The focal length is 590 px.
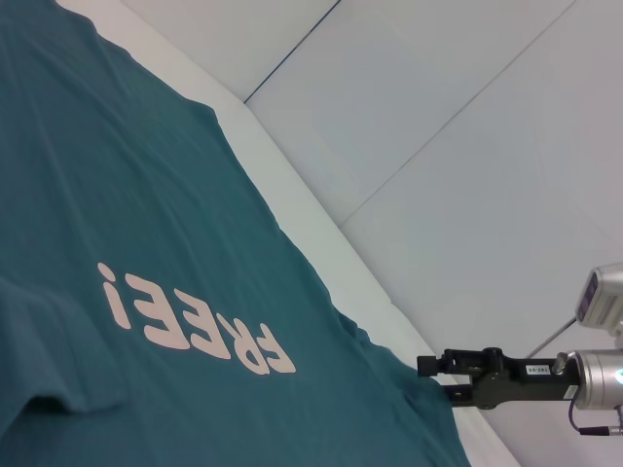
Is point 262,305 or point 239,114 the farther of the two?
point 239,114

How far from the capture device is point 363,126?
108.0cm

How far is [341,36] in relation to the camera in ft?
3.76

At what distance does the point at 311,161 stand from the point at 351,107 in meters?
0.12

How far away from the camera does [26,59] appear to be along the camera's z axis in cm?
47.0

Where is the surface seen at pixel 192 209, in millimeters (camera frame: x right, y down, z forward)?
(-98, -25, 513)

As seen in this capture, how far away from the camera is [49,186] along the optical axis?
1.151 feet

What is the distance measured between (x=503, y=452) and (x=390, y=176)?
0.47m

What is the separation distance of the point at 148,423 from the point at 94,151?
9.77 inches

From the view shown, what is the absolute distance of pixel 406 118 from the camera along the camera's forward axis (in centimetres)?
103.9

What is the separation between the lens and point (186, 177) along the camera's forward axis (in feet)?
1.83

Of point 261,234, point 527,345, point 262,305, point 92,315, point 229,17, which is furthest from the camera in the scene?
point 229,17

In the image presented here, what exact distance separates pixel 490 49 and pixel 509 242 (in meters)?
0.33

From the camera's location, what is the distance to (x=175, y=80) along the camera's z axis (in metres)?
0.87

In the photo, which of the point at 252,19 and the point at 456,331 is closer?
the point at 456,331

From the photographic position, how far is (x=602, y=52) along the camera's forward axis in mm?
896

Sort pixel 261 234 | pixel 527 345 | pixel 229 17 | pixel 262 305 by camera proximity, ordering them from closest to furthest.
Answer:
pixel 262 305, pixel 261 234, pixel 527 345, pixel 229 17

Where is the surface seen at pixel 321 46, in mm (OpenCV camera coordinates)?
(32, -376, 1165)

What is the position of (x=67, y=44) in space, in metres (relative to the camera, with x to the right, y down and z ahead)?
(-0.228, -0.187, 0.576)

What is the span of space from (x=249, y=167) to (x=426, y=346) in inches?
14.88

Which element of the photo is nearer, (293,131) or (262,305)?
(262,305)

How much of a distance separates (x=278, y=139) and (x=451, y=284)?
0.46 m

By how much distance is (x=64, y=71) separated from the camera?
0.51 meters
